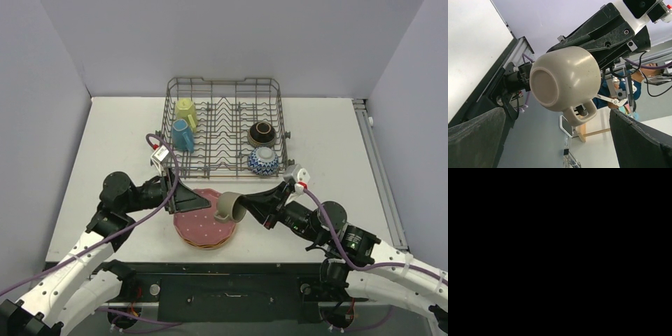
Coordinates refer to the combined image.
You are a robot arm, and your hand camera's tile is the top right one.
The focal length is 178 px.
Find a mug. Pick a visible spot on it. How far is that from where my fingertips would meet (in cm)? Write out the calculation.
Where the fingertips would meet: at (556, 111), depth ≈ 14.9 cm
Mug: at (563, 78), depth ≈ 15.5 cm
Ahead = object depth − fingertip depth = 15.5 − 14.9 = 0.6 cm
Right of the fingertips ≈ 0.6 cm
Down from the fingertips ≈ -2.8 cm
Total distance = √(ahead² + right² + down²) = √(0.6² + 0.6² + (-2.8)²) = 2.9 cm
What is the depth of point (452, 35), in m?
0.441
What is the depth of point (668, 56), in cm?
76.2
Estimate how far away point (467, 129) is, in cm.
9.5
